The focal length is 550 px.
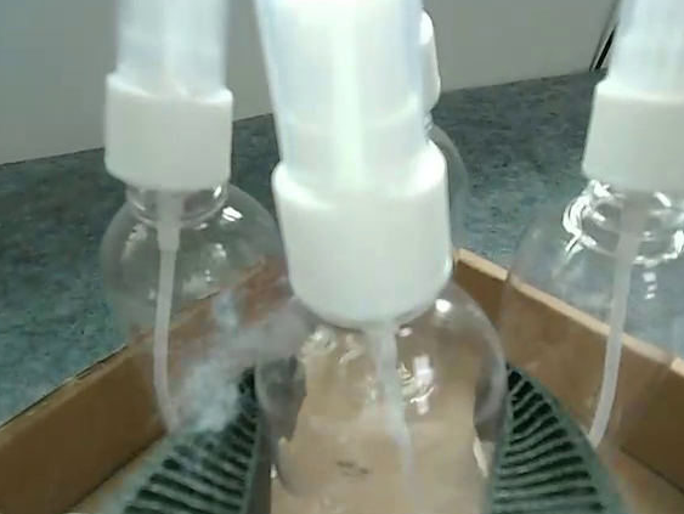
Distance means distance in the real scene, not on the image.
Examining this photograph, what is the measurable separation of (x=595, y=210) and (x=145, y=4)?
0.299 ft

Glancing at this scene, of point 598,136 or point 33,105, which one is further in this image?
point 33,105

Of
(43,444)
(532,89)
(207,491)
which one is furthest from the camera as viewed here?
(532,89)

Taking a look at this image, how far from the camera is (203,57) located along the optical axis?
97mm

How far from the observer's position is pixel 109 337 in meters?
0.220

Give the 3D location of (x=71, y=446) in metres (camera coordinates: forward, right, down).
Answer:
(0.159, -0.076, 0.054)

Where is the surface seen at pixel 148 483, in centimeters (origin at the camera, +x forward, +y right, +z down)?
(8.5, -2.9, 3.5)

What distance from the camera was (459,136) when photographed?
32.7cm

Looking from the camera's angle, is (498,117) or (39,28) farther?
(498,117)

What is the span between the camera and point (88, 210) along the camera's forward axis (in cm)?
27.9

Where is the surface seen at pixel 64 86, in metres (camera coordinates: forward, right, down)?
(0.305, -0.149, -0.092)

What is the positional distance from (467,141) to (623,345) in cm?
22.2

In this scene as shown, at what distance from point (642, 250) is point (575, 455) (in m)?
0.043

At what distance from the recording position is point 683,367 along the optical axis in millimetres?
150

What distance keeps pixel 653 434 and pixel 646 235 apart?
0.092 metres

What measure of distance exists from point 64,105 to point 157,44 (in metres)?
0.251

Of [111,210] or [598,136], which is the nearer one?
[598,136]

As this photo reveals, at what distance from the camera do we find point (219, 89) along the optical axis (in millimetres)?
102

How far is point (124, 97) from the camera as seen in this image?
3.86 inches

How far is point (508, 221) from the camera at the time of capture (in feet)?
0.873

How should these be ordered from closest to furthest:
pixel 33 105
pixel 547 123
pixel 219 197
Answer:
pixel 219 197 < pixel 33 105 < pixel 547 123

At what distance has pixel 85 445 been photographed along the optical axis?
16.3 cm

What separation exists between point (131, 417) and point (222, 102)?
112 millimetres
